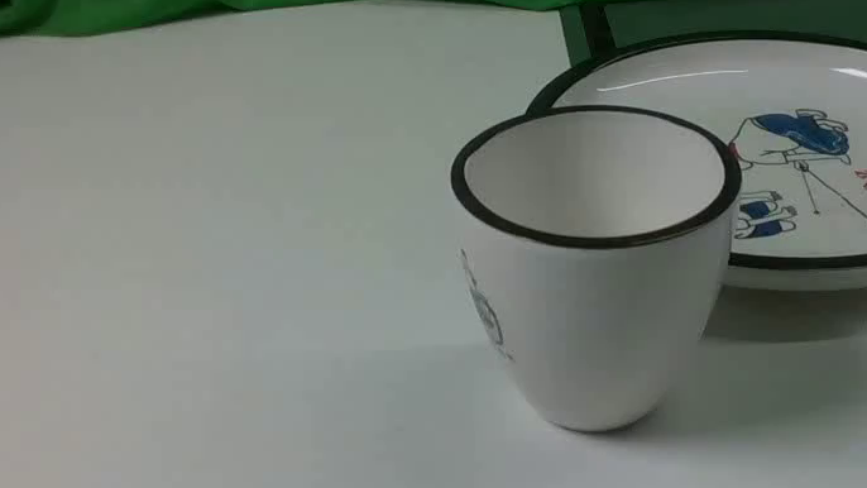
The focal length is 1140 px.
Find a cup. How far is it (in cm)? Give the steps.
Position in the image: (597, 187)
Edges: (586, 108), (631, 423)
Apparent span = √((631 − 586)² + (423 − 108)²) = 318 px
True span ≈ 9.3 cm
Depth = focal length × true span ÷ apparent span = 1140 × 9.3 ÷ 318 = 33.3 cm
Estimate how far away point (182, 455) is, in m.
0.33
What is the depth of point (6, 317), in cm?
38.6
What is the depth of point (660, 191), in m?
0.34
